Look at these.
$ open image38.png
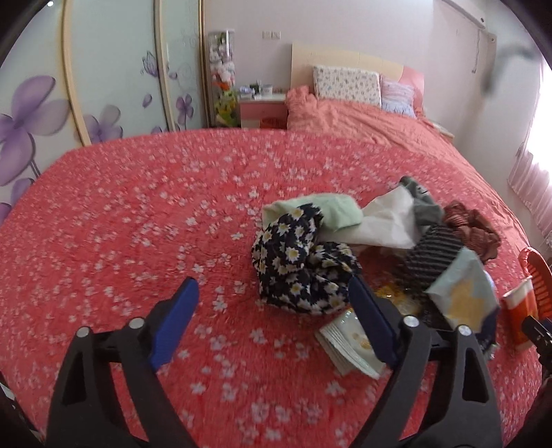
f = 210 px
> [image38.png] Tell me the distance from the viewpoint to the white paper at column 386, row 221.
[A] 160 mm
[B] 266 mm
[A]
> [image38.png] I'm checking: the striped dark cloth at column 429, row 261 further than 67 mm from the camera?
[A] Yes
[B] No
[A]
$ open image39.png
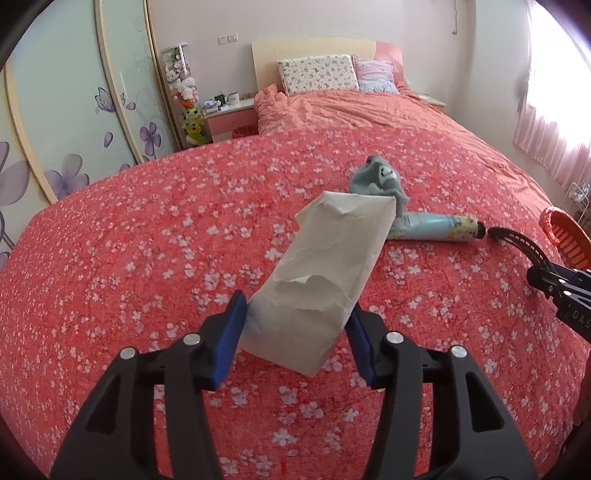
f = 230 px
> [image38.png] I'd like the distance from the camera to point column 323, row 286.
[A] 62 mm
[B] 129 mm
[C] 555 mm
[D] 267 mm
[B]
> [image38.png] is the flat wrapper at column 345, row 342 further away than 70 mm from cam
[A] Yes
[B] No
[A]
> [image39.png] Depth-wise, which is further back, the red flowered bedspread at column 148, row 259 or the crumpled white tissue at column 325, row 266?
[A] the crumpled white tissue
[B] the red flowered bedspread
[B]
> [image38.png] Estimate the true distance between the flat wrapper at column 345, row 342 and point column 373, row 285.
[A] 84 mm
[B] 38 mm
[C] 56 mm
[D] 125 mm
[C]
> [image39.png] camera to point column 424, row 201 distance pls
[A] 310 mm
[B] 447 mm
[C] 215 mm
[C]
